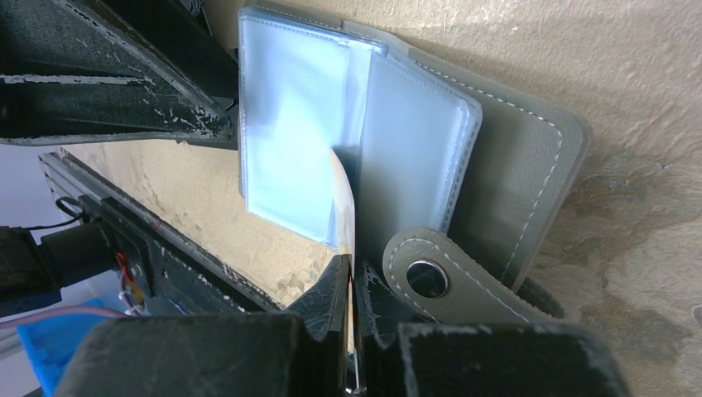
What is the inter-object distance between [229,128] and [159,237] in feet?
0.858

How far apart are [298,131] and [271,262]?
10.5cm

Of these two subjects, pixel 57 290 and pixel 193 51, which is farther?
pixel 57 290

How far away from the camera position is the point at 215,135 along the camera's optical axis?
5.87 inches

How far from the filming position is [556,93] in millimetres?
98

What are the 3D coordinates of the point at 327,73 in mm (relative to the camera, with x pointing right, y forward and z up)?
(-11, 135, 49)

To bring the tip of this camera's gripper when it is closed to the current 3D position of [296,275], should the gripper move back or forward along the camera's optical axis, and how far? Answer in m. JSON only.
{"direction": "forward", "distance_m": 0.065}

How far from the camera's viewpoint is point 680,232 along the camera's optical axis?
0.090 m

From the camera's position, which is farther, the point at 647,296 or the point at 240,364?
the point at 647,296

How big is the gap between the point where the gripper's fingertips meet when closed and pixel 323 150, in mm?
50

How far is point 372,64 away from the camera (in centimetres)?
12.2

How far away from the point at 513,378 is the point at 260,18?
150 mm

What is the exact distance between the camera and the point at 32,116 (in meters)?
0.129

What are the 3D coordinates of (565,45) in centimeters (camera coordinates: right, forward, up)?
(5.5, 9.3, 4.1)

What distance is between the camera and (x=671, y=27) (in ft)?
0.261

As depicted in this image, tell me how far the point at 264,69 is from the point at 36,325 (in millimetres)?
657

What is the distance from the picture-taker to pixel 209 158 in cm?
23.6

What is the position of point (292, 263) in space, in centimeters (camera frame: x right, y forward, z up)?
(-3.8, 21.2, -3.5)

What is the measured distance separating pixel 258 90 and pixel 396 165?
7.3 centimetres

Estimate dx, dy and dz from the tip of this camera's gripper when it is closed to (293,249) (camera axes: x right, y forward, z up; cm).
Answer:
(-3.5, 5.8, 0.0)

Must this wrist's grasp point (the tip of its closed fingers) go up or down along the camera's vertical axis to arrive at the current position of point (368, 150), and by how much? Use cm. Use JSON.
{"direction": "up", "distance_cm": 4.6}

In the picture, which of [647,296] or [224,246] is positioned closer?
[647,296]

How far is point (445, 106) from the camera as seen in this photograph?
0.102m

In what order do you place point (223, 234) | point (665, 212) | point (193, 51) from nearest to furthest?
point (665, 212) < point (193, 51) < point (223, 234)

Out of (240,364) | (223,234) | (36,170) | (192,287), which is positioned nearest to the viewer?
(240,364)

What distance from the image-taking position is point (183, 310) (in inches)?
14.11
